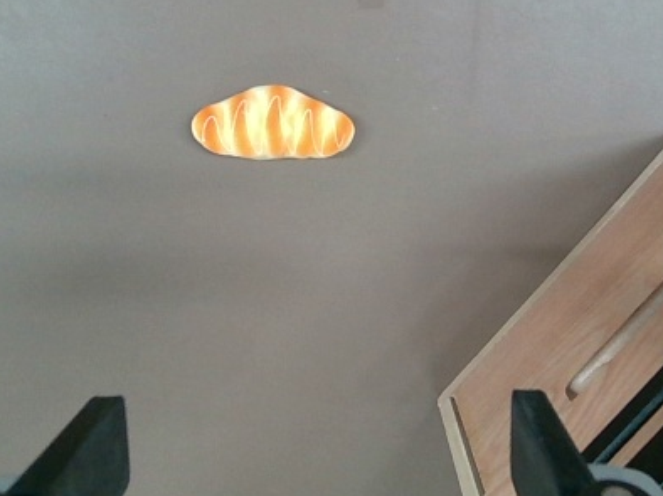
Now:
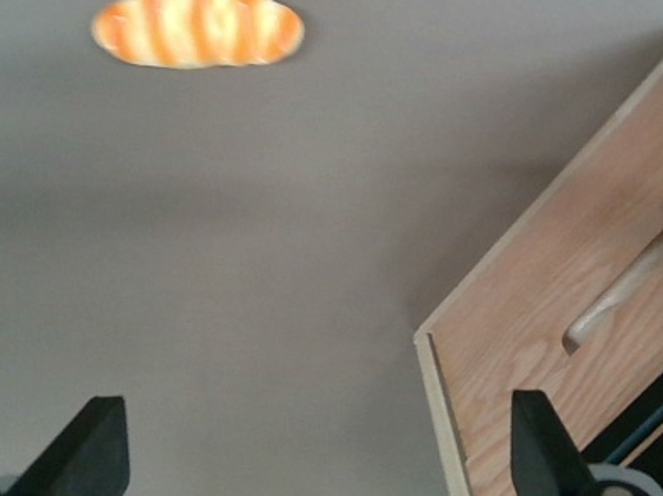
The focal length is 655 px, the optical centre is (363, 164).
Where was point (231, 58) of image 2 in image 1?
[297, 151]
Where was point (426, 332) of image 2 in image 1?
[449, 395]
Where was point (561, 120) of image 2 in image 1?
[565, 212]
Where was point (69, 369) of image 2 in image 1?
[134, 417]
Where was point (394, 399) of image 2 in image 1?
[419, 460]
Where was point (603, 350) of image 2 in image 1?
[598, 393]
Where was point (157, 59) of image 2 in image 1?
[238, 151]
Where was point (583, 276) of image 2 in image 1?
[583, 338]
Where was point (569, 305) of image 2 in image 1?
[571, 362]
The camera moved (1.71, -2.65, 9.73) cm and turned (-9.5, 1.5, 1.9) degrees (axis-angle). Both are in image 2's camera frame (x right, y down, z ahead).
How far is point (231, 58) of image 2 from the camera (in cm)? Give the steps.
Same point in image 1: (297, 151)
Lens distortion: small
Corrected for the turn = (297, 151) rotated by (9.5, -1.5, -1.9) degrees = (276, 43)
Disparity in x = 276 - 231 = 45 px
Pixels from centre = 276 - 363 = -87 px
Depth = (focal length · move right - pixels from centre · move ahead) / disparity = (655 · 1.71 - (-87) · 9.73) / 45 = (1120.05 - (-846.51)) / 45 = 1966.56 / 45 = 43.7 cm
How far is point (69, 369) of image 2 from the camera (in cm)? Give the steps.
Same point in image 1: (134, 417)
Lens distortion: small
Corrected for the turn = (134, 417) rotated by (9.5, -1.5, -1.9) degrees = (133, 308)
Disparity in x = 133 - 69 = 64 px
Pixels from centre = 133 - 363 = -230 px
Depth = (focal length · move right - pixels from centre · move ahead) / disparity = (655 · 1.71 - (-230) · 9.73) / 64 = (1120.05 - (-2237.9)) / 64 = 3357.95 / 64 = 52.5 cm
